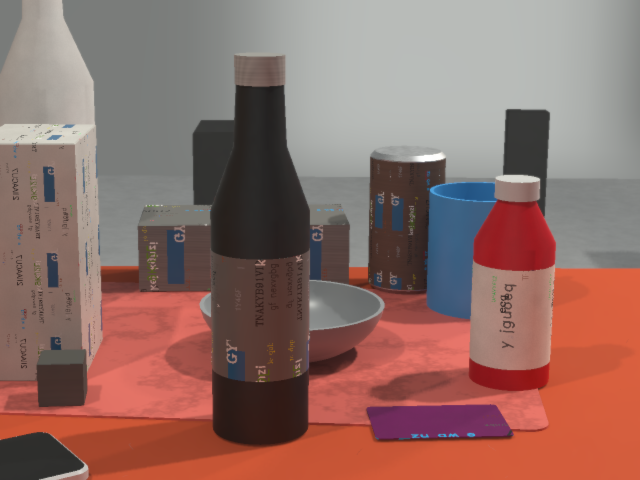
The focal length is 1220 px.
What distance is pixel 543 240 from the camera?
817mm

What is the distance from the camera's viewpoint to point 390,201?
1.048m

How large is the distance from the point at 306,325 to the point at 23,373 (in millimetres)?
223

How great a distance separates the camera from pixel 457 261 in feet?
3.248

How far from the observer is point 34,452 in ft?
2.317

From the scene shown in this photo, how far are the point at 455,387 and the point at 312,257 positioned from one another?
0.873 ft

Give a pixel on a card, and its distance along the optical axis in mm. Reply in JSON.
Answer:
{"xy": [438, 422], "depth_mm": 773}

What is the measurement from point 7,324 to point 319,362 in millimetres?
222

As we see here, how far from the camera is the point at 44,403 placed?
794mm

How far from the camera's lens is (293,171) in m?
0.723

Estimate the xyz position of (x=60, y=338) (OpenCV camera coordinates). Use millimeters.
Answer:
(-177, 67, 836)

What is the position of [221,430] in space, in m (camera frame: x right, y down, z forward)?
(-0.060, 0.116, 0.747)

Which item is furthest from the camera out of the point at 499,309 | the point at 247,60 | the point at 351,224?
the point at 351,224

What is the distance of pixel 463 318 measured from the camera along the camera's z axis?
39.28 inches

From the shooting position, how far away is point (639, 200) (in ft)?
16.548

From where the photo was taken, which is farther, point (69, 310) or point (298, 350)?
point (69, 310)

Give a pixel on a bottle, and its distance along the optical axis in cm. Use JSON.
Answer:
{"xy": [512, 290], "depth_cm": 81.7}

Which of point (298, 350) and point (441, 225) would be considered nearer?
point (298, 350)

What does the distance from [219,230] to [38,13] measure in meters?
0.333
